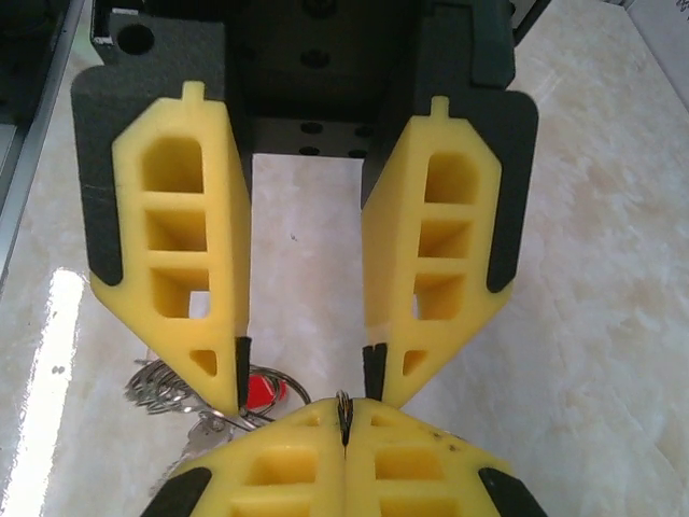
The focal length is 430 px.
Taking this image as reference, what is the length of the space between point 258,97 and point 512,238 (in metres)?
0.07

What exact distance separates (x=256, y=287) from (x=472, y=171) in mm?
223

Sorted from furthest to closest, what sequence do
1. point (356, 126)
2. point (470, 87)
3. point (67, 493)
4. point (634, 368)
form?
point (634, 368) > point (67, 493) > point (356, 126) > point (470, 87)

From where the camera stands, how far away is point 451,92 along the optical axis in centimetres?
8.1

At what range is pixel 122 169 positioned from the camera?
0.08 m

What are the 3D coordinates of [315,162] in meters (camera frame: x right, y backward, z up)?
(-0.024, -0.351, 0.083)

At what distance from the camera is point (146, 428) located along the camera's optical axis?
0.23 metres

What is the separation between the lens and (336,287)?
30.3 cm

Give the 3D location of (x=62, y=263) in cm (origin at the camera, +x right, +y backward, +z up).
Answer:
(-17.6, -26.2, 0.0)

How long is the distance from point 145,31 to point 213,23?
1.2cm

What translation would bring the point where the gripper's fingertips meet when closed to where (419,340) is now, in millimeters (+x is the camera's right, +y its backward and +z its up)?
(15, 5, 19)

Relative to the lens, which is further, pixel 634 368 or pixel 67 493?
pixel 634 368

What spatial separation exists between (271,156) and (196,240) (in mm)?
266

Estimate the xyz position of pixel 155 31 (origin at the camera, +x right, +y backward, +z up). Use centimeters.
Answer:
(-3.4, -7.5, 4.1)

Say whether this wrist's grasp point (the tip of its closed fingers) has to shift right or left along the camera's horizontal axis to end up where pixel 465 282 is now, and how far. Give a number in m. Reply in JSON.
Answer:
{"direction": "right", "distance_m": 0.024}

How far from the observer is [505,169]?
85mm

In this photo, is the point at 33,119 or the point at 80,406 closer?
the point at 80,406

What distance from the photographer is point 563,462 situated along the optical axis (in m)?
0.29

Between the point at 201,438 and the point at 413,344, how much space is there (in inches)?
7.68

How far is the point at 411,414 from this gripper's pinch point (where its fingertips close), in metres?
0.20

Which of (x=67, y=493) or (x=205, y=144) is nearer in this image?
(x=205, y=144)

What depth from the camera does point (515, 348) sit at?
1.045 feet

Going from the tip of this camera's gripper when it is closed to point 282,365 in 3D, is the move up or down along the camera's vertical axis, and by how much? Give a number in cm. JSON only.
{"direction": "down", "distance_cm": 3.0}

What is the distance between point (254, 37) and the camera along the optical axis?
8.7 cm

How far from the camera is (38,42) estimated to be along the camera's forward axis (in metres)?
0.32

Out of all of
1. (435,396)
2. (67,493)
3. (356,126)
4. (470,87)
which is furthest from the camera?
(435,396)

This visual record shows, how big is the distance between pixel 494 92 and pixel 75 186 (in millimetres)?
296
